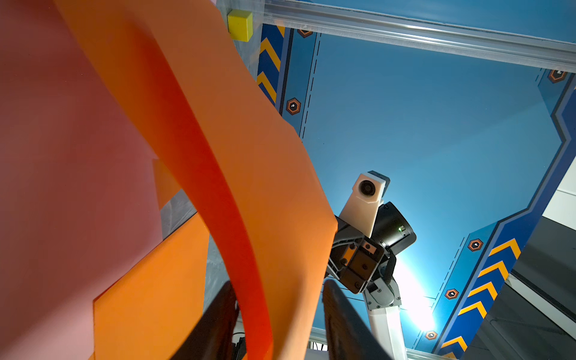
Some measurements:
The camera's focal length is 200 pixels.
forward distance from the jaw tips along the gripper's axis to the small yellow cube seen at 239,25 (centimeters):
29.8
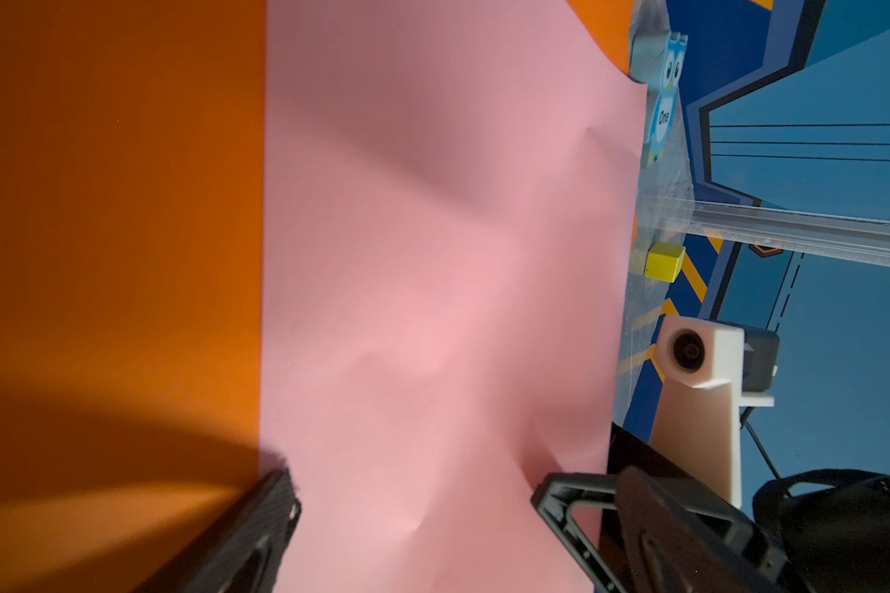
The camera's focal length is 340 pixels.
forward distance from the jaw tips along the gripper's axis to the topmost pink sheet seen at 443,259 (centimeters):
4.0
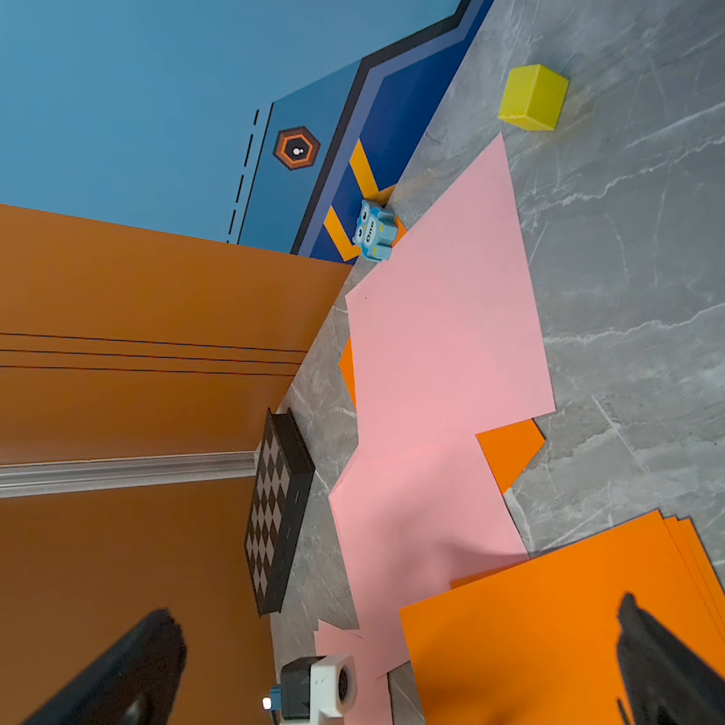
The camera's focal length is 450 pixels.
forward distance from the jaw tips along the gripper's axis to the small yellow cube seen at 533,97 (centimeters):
27.5
